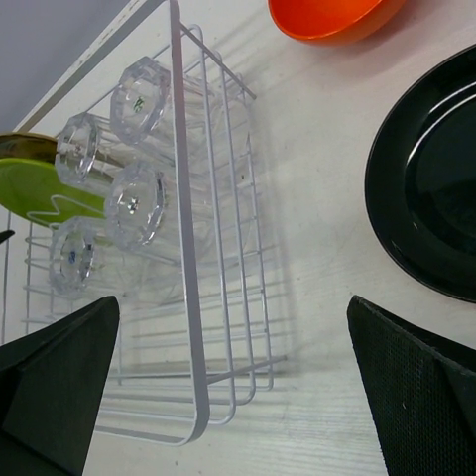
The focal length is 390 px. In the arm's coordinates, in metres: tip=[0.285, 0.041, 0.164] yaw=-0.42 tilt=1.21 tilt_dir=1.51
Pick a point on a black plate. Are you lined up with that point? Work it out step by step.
Black plate: at (464, 178)
Spot straight below the gripper: (385, 303)
Offset right in the image ≈ 0.056 m
Offset up in the image ≈ 0.072 m
Image right, in the arm's axes = (cos(yaw), sin(yaw)) = (cos(-0.42), sin(-0.42)) = (0.913, -0.408)
Image up, in the arm's axes = (-sin(yaw), cos(yaw)) = (0.408, 0.913)
Move = offset right × image right + offset up × image up = 0.056 × (0.913, -0.408) + 0.072 × (0.408, 0.913) = (0.081, 0.043) m
New position = tip + move = (0.285, 0.041) + (0.081, 0.043) = (0.366, 0.084) m
Length of the move = √(0.081² + 0.043²) = 0.092 m
Lined up (within 0.02 m)? 0.092 ≥ 0.02, so no
